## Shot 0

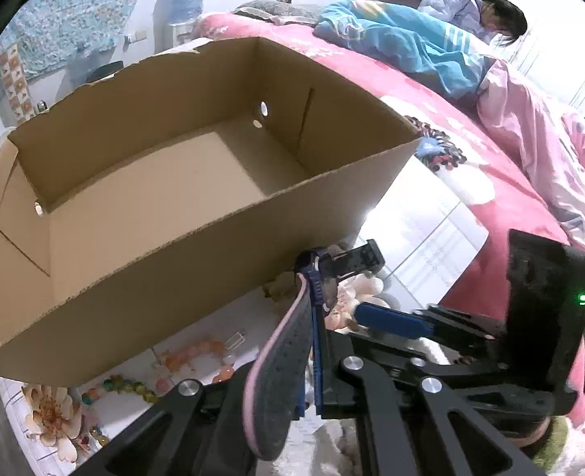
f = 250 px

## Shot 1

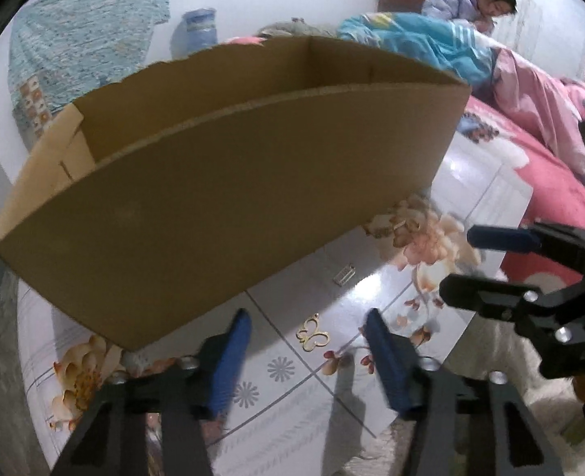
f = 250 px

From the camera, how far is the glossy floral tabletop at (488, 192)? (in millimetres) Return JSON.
{"estimate_mm": 213}

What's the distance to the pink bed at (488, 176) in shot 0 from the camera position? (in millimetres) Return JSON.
{"estimate_mm": 290}

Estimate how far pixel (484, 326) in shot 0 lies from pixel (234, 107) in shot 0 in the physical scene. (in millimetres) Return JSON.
{"estimate_mm": 346}

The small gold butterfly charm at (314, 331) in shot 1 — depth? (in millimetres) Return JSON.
{"estimate_mm": 138}

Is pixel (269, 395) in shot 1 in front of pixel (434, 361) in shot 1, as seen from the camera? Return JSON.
{"estimate": false}

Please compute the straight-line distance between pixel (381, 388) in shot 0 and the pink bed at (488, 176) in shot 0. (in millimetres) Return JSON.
{"estimate_mm": 385}

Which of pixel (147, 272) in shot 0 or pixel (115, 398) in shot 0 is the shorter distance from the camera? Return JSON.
{"estimate": "pixel (147, 272) in shot 0"}

